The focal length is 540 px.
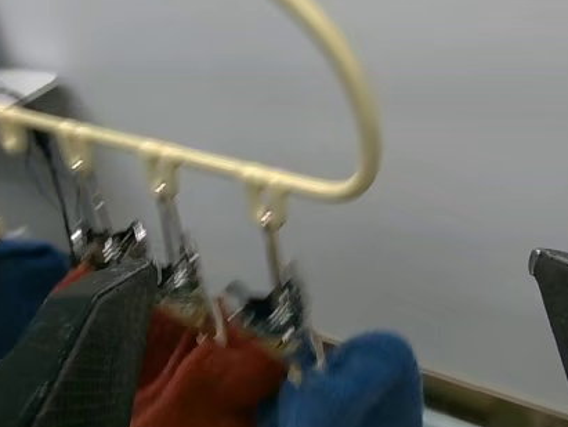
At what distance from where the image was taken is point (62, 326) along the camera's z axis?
2.87 inches

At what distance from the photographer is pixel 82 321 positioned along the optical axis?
2.87 inches

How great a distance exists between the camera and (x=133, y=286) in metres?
0.089

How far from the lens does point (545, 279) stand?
98mm

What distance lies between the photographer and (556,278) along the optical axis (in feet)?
0.309

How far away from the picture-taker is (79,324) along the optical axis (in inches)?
2.85

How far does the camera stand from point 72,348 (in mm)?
68

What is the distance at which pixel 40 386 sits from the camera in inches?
2.50

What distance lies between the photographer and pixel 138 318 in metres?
0.091
